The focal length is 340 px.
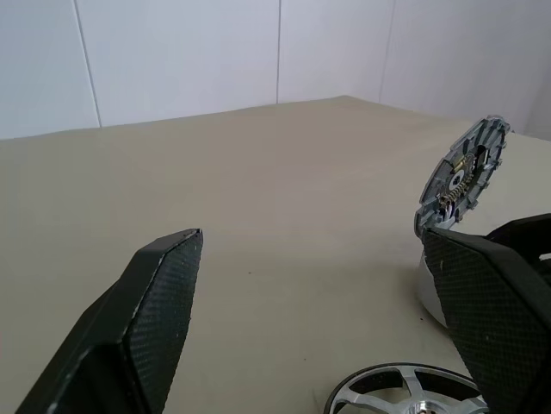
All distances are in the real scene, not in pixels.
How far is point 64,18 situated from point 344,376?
1.789 feet

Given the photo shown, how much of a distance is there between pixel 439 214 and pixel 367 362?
109mm

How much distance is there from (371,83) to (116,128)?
634mm

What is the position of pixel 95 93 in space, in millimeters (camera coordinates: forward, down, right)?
(518, -173, -278)

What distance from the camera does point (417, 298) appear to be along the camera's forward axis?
230 millimetres

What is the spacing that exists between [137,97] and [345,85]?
0.514 metres

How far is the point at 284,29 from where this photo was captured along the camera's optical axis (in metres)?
0.714

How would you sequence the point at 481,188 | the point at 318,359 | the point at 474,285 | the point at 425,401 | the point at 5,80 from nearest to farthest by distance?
the point at 474,285, the point at 425,401, the point at 318,359, the point at 481,188, the point at 5,80

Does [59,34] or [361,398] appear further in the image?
[59,34]

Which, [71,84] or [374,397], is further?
[71,84]

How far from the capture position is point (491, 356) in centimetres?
7.1

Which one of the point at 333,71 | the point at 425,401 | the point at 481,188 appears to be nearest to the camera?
the point at 425,401

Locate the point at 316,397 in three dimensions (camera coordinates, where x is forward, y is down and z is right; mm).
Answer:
(166, 95, 20)

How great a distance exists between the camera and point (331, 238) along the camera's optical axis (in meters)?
0.292

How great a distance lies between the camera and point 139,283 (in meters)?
0.067

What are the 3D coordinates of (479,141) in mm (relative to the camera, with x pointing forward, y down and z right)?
(201, -38, 121)

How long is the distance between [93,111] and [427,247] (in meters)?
0.562

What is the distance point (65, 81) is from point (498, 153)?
541mm

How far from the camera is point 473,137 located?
0.192 metres

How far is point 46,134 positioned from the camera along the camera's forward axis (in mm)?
518

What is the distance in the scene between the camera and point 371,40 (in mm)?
835

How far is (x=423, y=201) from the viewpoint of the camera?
203 mm

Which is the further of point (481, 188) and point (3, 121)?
point (3, 121)
